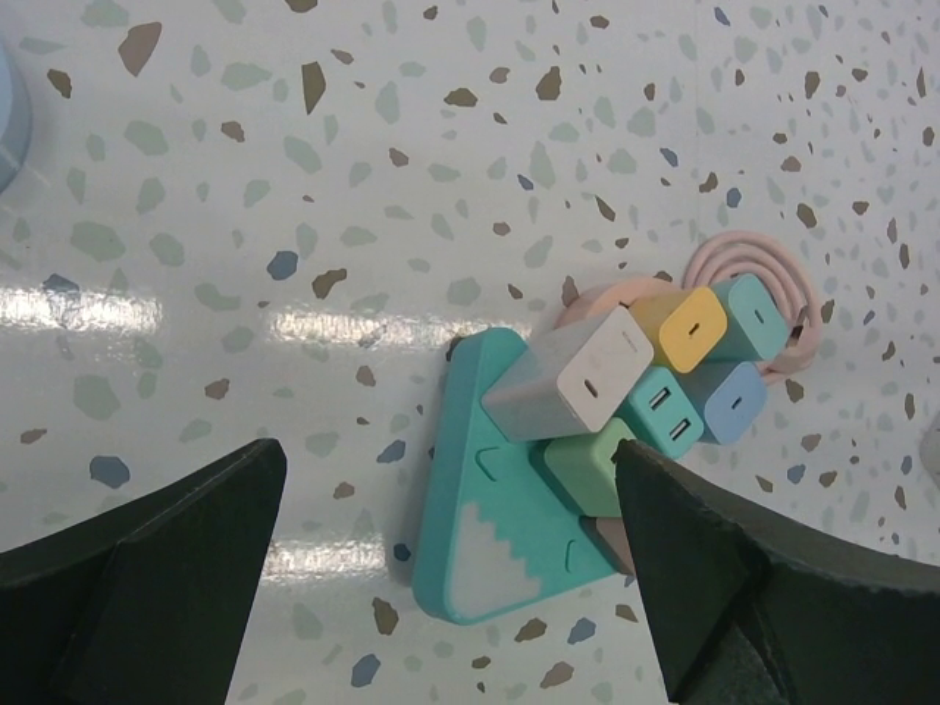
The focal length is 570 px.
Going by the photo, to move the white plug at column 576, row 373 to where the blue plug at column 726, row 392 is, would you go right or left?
right
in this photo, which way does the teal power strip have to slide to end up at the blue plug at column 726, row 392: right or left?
right
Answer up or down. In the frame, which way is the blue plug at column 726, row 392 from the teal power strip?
up
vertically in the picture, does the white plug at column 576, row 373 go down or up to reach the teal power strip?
down
